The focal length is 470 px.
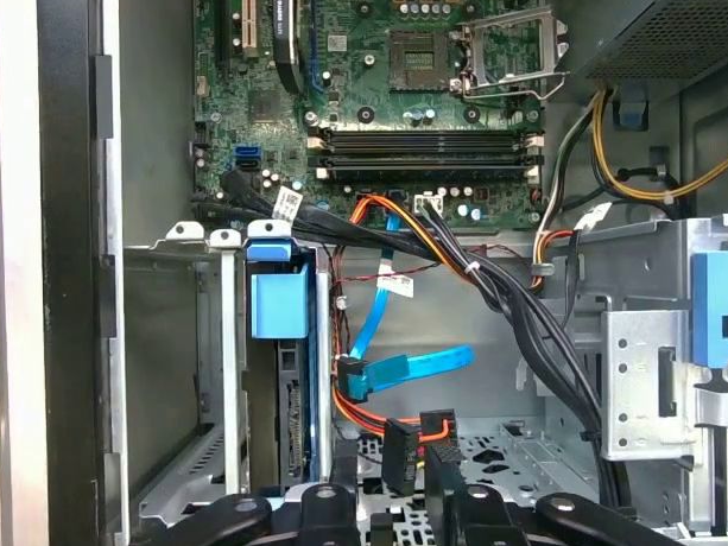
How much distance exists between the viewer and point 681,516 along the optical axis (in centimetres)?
19.6

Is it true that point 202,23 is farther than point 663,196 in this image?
Yes

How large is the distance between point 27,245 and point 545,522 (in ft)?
1.265

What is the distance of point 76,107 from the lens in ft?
0.566

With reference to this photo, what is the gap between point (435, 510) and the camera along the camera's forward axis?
0.126m

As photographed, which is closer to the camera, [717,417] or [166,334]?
[717,417]

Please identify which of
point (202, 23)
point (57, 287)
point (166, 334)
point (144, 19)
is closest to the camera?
point (57, 287)

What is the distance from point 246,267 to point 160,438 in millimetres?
130

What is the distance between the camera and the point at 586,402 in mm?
222

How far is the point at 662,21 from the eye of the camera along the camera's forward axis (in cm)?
23.8

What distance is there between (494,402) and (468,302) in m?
0.078

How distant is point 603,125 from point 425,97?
0.134 metres

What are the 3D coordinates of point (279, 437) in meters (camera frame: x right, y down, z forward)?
(-0.035, 0.069, 0.195)

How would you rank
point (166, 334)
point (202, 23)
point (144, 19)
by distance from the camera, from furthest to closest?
point (202, 23) → point (166, 334) → point (144, 19)

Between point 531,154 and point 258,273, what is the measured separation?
21.7 cm

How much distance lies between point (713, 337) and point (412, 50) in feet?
0.840

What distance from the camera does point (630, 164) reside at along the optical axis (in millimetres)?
346

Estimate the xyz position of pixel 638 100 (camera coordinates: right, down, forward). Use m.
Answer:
(0.199, -0.125, 0.341)

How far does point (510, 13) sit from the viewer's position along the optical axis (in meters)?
0.314

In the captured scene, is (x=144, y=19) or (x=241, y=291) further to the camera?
(x=144, y=19)

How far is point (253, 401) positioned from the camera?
0.641 ft

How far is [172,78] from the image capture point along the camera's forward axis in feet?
0.950

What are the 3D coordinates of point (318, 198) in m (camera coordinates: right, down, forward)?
(-0.031, -0.052, 0.331)
